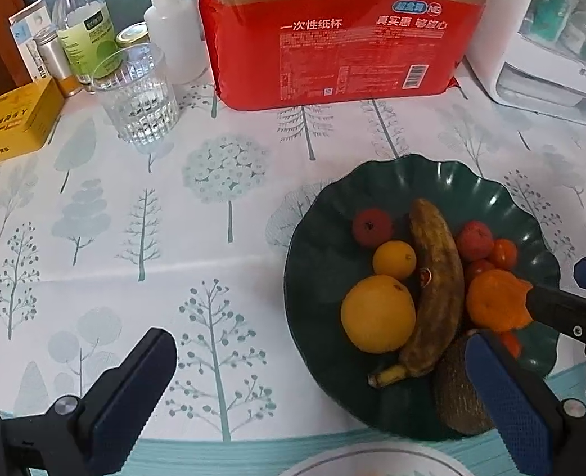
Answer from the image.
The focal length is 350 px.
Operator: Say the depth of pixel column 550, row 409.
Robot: 5.9 cm
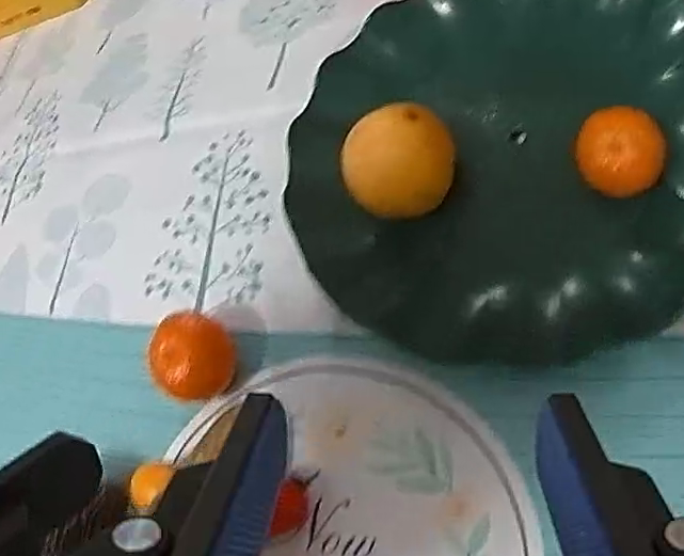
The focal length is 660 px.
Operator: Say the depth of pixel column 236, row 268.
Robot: 36.3 cm
